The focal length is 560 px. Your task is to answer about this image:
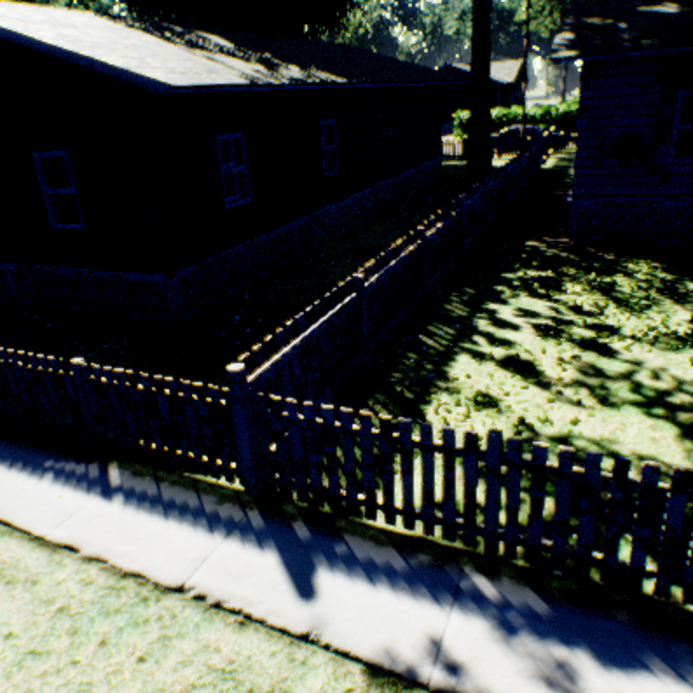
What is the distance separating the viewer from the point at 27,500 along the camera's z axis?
628 centimetres

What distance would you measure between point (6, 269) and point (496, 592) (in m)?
13.0

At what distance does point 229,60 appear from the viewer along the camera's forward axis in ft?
40.9

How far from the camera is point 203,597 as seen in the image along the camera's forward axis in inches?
194

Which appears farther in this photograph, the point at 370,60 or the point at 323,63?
the point at 370,60

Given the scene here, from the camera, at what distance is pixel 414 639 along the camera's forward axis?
14.6 ft

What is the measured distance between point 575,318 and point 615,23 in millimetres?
8023

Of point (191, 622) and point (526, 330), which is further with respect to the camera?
point (526, 330)

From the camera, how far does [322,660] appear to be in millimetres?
4333

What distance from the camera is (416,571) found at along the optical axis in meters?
5.06

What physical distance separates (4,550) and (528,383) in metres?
6.73

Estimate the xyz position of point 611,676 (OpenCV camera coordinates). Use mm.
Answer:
(1847, 2290, 4133)

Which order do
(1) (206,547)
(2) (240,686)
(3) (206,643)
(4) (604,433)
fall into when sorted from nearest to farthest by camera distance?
(2) (240,686) → (3) (206,643) → (1) (206,547) → (4) (604,433)

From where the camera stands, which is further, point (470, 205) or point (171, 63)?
point (470, 205)

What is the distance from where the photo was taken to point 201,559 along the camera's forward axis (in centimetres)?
533

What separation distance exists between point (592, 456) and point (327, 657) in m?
2.54

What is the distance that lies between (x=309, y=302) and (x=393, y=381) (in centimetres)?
411

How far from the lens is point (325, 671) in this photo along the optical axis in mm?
4254

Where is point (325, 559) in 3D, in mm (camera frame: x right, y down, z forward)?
(-201, 1935, 5248)

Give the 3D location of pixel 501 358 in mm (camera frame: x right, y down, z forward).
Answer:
(2448, 164, 8984)

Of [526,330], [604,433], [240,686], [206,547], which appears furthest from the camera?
[526,330]

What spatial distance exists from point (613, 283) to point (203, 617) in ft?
33.8

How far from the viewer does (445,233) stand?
1258cm
